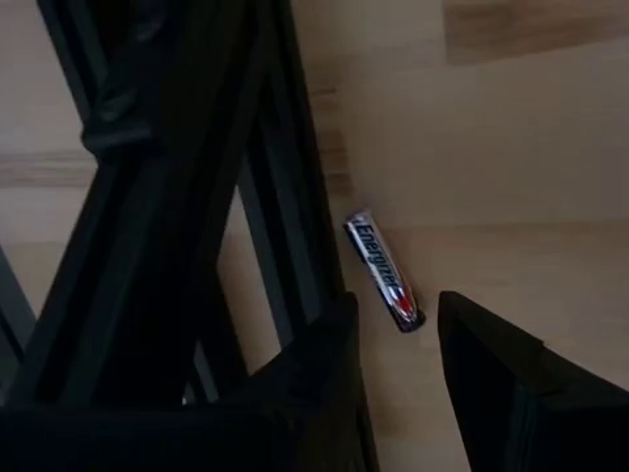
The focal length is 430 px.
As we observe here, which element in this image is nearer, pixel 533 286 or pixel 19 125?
pixel 533 286

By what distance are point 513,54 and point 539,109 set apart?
16 mm

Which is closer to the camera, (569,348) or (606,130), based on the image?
(606,130)

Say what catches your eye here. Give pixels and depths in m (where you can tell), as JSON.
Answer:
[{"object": "black frame rail", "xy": [193, 197]}, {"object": "silver-black battery", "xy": [384, 273], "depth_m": 0.138}]

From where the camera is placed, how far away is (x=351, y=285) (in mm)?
149

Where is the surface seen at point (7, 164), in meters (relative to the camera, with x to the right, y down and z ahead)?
(-0.123, -0.029, 0.182)

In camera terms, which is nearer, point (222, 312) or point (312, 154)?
point (312, 154)

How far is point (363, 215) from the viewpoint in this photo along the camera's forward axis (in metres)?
0.135

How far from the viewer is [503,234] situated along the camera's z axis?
0.403 feet

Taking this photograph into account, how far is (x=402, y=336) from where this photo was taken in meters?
0.152

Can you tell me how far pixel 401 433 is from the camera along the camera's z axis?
0.173 meters

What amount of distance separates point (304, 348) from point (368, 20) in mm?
88

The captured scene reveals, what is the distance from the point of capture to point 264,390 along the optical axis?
0.062 m

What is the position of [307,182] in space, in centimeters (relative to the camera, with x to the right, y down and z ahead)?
(-0.2, -1.5, 12.5)

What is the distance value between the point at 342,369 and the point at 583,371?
39 millimetres

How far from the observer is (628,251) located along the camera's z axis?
11.1cm

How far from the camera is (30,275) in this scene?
0.685 ft

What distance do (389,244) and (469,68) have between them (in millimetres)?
58
